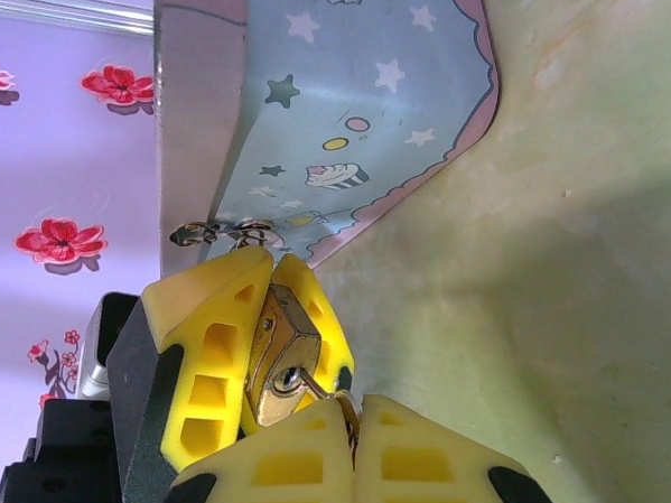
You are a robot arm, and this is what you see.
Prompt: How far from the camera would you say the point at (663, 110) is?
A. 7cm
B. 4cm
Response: A. 7cm

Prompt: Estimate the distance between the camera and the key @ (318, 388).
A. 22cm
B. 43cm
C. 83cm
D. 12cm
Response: D. 12cm

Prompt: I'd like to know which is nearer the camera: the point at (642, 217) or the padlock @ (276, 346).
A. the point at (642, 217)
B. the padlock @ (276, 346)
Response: A. the point at (642, 217)

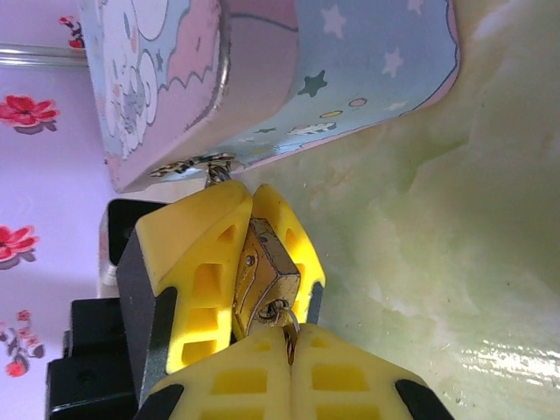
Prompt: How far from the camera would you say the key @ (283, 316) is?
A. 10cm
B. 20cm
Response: A. 10cm

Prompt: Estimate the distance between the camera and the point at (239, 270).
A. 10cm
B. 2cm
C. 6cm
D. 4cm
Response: A. 10cm

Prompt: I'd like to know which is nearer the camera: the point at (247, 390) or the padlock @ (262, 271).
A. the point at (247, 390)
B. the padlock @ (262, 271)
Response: A. the point at (247, 390)

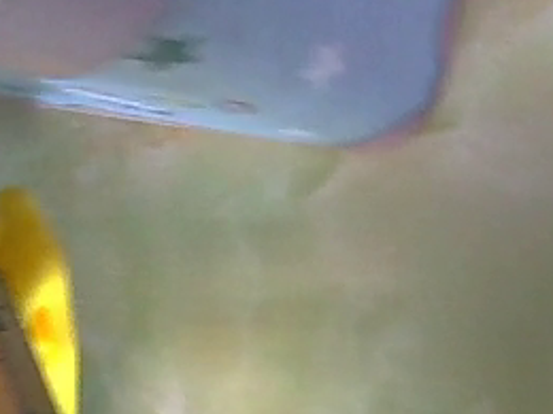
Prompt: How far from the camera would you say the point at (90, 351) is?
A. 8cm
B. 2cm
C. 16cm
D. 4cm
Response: C. 16cm

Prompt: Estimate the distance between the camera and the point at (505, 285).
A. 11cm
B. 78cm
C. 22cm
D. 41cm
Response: A. 11cm

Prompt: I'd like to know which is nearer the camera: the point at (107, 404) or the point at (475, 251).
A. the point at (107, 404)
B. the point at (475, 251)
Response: B. the point at (475, 251)

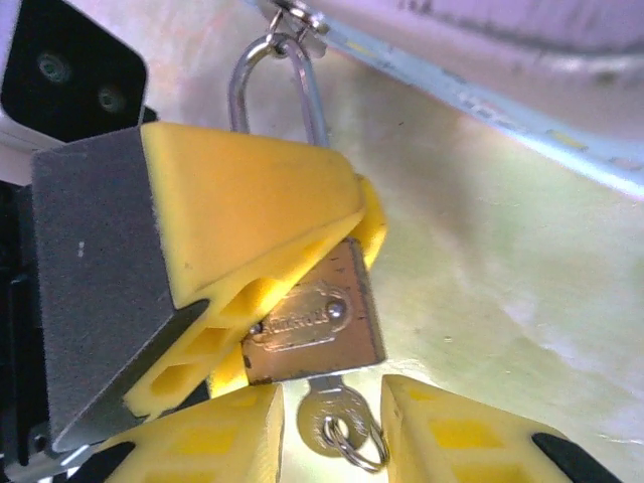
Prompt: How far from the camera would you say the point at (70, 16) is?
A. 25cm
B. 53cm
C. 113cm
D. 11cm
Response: D. 11cm

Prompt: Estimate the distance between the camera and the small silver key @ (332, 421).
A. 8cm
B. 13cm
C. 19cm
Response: A. 8cm

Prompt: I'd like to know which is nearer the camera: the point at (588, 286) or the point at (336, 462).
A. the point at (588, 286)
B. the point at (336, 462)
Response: A. the point at (588, 286)

